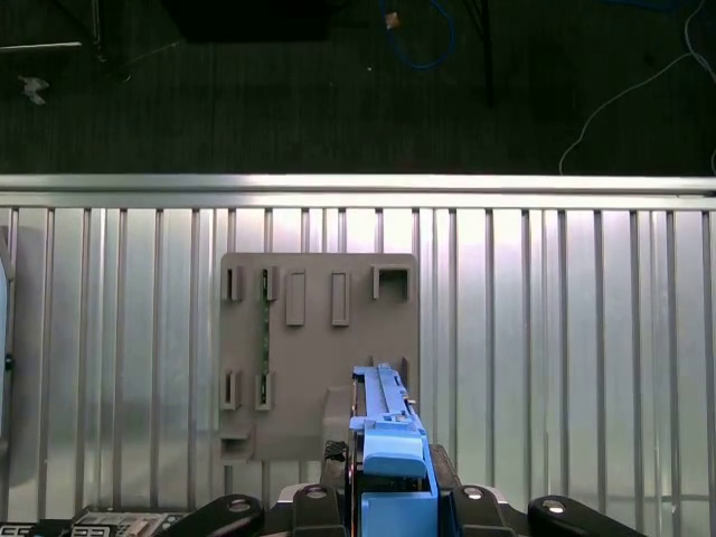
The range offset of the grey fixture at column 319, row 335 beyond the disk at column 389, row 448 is 13.3 inches.
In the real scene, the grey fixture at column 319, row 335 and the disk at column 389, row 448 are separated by 13.5 inches, point to point.
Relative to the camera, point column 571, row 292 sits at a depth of 18.7 inches.
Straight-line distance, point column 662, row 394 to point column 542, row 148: 37.6 inches.
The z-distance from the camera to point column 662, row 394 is 18.6 inches.
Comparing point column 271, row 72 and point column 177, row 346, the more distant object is point column 271, row 72.
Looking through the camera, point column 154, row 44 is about 50.5 inches away.
